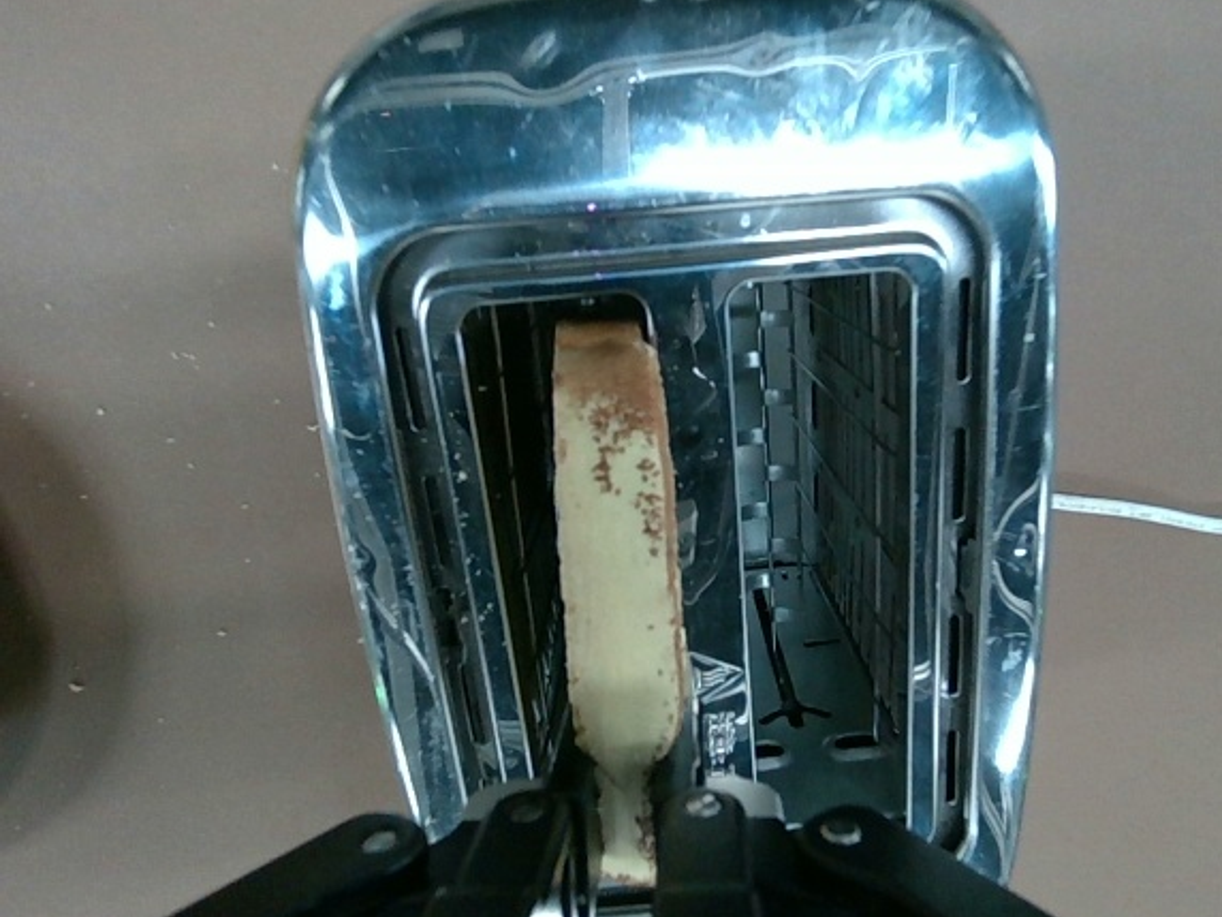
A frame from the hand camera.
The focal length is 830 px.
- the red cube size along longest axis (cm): Not found.
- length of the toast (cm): 10.0
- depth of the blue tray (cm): Blue tray not found.
